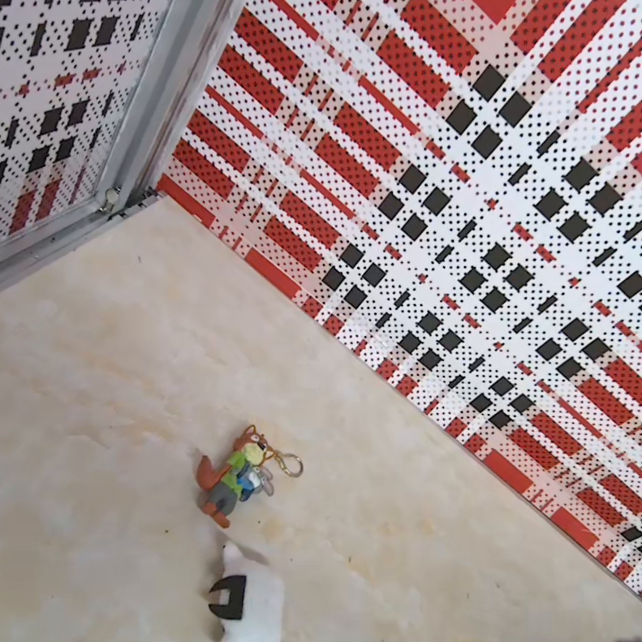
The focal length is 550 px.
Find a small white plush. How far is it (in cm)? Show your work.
Location: (245, 591)
Edges: (218, 598), (283, 601)
Apparent size = √((283 - 218)² + (601 - 598)²) = 65 px
Real size ≈ 4.1 cm
Depth = focal length × real size / apparent size = 550 × 4.1 / 65 = 34.7 cm
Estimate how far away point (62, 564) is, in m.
0.30
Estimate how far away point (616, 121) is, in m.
0.45
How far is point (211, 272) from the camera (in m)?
0.53
